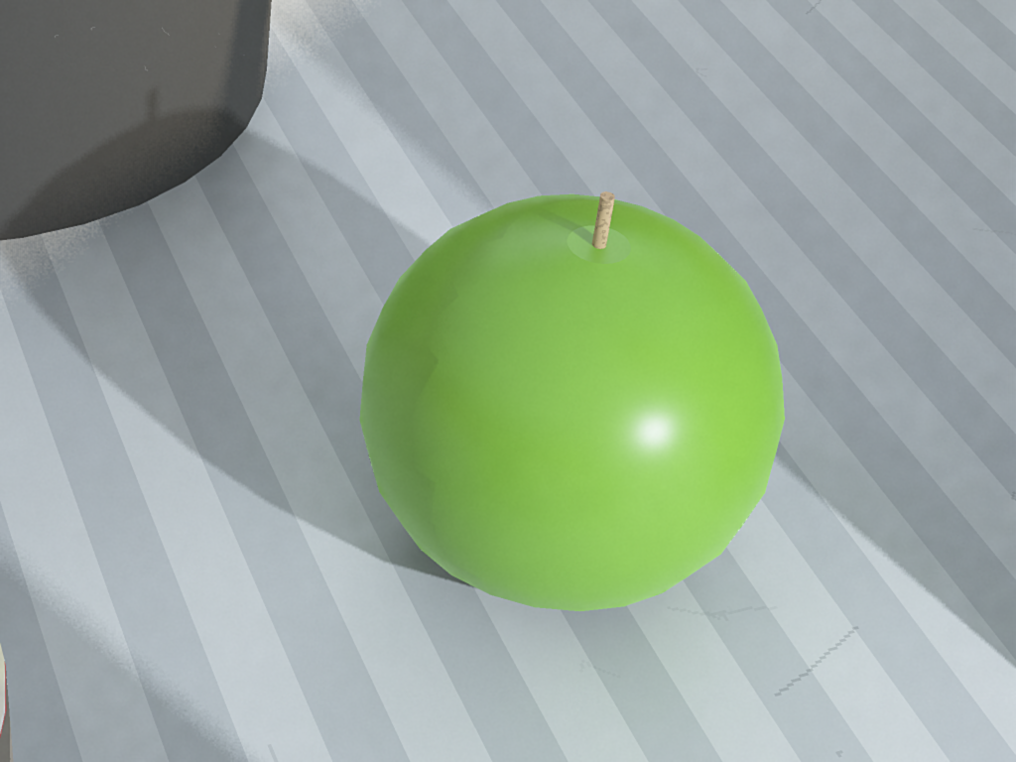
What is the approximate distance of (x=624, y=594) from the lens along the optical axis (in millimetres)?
339

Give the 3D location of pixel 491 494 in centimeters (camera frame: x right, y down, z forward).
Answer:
(-0.3, 1.9, 32.3)

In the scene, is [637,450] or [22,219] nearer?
[637,450]

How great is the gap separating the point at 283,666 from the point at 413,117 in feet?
0.616

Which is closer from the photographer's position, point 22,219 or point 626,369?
point 626,369

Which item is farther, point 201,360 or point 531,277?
point 201,360

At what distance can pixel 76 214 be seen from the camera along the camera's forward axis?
43.8 cm

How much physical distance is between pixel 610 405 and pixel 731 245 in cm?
15.4

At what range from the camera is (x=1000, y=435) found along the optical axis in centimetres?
42.0

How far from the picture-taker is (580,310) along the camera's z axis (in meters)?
0.322

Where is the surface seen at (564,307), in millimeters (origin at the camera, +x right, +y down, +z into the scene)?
(9, -12, 322)

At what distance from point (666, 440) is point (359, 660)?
7.3cm

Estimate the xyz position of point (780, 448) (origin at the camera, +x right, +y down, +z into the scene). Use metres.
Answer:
(0.058, 0.014, 0.408)

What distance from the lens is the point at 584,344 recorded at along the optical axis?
32.0 cm

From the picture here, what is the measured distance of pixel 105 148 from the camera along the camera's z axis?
43.1 centimetres

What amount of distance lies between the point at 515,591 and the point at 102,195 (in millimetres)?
158

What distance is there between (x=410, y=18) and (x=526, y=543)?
0.241 metres

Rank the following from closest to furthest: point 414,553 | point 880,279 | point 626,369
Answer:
1. point 626,369
2. point 414,553
3. point 880,279

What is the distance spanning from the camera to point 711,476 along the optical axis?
12.88 inches

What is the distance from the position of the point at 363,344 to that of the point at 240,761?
11.6 centimetres

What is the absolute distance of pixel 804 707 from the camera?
35.3 centimetres

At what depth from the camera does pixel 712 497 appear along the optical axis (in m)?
0.329

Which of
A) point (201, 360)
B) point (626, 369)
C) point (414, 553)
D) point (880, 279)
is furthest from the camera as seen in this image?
point (880, 279)
